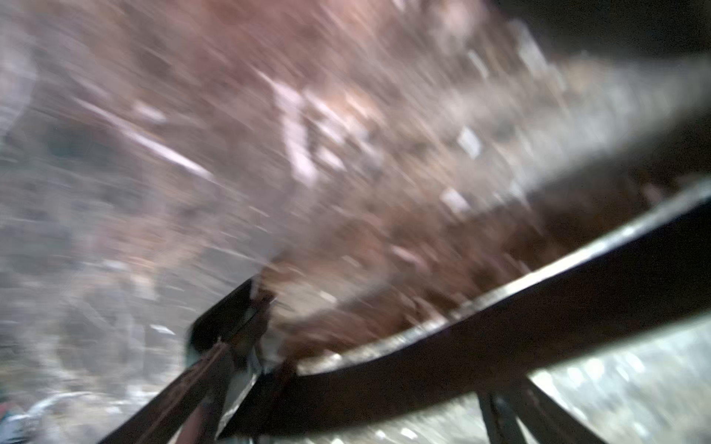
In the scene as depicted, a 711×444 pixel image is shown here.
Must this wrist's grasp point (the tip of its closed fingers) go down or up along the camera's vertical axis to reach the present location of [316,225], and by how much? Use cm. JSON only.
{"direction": "up", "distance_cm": 4.7}

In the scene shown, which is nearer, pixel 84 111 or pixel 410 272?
pixel 410 272

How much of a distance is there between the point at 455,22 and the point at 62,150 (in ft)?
0.720

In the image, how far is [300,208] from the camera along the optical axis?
0.379 feet

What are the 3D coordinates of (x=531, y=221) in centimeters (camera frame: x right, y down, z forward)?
(6.6, 0.2, 9.1)

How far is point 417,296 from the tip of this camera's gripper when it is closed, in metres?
0.037

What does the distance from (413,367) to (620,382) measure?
77 mm

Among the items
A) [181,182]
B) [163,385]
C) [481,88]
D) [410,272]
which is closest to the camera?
[481,88]

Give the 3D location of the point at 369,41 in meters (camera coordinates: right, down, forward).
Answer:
(0.007, -0.060, 0.092)

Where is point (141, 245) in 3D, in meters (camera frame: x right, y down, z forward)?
(-0.125, 0.017, 0.150)

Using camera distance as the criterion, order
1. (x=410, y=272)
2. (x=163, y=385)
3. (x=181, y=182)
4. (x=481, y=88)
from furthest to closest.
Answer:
(x=163, y=385)
(x=181, y=182)
(x=410, y=272)
(x=481, y=88)

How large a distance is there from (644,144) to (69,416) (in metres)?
0.426

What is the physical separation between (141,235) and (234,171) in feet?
0.261

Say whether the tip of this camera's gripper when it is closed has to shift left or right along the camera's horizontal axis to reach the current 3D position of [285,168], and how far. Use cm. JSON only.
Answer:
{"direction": "left", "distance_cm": 2.9}

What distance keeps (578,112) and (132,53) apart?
0.618ft

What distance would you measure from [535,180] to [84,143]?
0.227 metres

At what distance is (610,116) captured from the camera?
7.9cm

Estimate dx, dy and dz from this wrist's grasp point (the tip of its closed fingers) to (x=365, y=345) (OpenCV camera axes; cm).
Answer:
(0.7, 0.9, 2.8)

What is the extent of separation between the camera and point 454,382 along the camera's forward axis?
3.83 inches

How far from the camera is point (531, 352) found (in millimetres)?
86

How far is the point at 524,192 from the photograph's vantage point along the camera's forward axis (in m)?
0.090

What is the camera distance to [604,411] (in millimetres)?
100

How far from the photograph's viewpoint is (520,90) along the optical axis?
0.273 feet

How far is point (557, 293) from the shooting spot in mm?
92

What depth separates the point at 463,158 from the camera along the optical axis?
3.65 inches

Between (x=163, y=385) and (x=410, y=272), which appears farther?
(x=163, y=385)

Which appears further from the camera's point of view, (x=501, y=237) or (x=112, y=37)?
(x=112, y=37)
